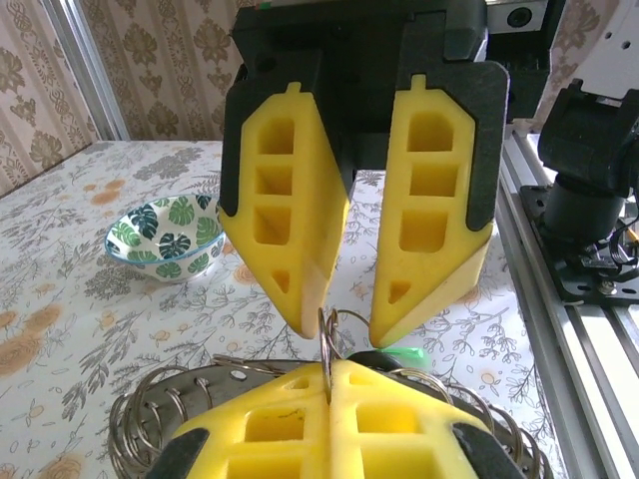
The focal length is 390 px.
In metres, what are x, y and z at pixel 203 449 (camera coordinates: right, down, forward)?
(-0.018, 0.032, 0.059)

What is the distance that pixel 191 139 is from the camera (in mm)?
792

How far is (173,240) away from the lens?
1.420ft

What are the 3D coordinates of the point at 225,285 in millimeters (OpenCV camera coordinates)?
(-98, 46, 388)

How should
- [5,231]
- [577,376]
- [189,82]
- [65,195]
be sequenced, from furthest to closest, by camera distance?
[189,82] > [65,195] > [5,231] > [577,376]

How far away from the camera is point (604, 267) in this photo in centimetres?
35.0

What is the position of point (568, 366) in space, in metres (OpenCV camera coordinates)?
(0.186, 0.096, 0.292)

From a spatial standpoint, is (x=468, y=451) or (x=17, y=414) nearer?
(x=468, y=451)

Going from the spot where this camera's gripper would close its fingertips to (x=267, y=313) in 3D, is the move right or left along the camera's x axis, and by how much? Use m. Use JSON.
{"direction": "left", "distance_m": 0.053}

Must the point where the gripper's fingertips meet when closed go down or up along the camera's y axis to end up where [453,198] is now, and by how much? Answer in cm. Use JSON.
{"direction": "up", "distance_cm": 4.4}

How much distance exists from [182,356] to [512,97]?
301 mm

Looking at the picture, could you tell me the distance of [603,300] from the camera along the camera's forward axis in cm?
33.2

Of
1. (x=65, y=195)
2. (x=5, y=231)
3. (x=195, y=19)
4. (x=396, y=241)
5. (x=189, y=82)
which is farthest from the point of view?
(x=189, y=82)

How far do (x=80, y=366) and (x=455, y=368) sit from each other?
0.996 ft

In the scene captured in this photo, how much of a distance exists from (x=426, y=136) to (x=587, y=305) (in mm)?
323

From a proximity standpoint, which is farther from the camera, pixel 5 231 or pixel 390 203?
pixel 5 231

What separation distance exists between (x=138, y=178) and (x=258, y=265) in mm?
586

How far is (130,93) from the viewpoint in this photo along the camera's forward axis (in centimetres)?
75.7

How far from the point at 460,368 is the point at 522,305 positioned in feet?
0.327

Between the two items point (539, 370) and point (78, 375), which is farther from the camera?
point (78, 375)

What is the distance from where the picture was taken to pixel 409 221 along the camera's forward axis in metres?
0.095

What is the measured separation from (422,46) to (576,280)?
0.332 meters

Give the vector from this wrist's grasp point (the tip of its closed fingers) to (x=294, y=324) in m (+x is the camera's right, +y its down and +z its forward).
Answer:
(-0.009, -0.013, 0.005)

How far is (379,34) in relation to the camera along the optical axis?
10.7 centimetres

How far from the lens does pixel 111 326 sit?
1.159ft

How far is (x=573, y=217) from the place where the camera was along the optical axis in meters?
0.367

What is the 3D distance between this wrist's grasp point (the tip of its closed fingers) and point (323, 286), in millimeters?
32
